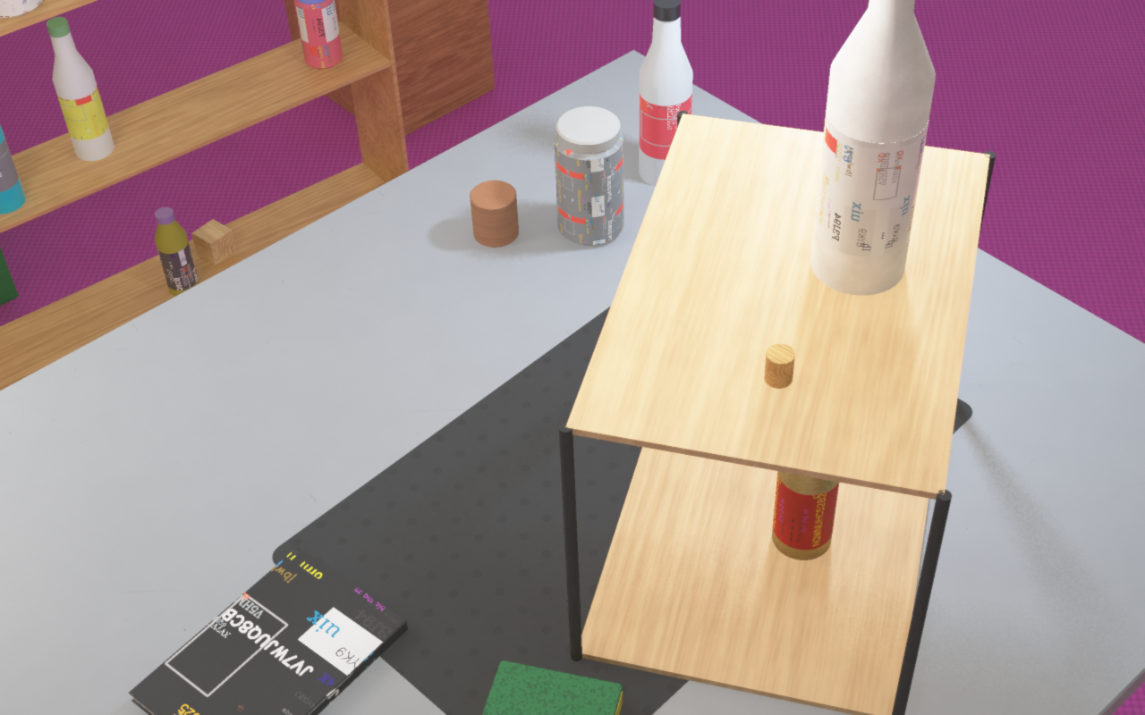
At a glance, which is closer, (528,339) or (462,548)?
(462,548)

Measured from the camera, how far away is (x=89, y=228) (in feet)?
10.755

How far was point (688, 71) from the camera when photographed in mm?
1731

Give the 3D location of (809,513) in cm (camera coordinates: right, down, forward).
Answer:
(20.8, 13.7, 136.6)

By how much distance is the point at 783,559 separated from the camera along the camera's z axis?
1413mm

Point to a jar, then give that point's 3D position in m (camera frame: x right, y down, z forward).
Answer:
(589, 175), at (0.018, -0.196, 1.672)

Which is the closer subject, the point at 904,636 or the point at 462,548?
the point at 904,636

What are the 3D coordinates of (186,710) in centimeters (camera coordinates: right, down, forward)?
(-32.5, 29.7, 131.0)

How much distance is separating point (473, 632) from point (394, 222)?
586mm

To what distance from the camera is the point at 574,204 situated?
5.593 ft

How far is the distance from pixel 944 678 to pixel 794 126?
228.6 cm

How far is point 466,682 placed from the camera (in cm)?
133.7

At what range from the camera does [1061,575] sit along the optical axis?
4.595ft

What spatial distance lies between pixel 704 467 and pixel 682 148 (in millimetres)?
313

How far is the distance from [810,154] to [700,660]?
454 mm

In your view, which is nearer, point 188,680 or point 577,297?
point 188,680

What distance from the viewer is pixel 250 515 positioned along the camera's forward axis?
1.479 meters

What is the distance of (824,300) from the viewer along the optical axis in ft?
4.066
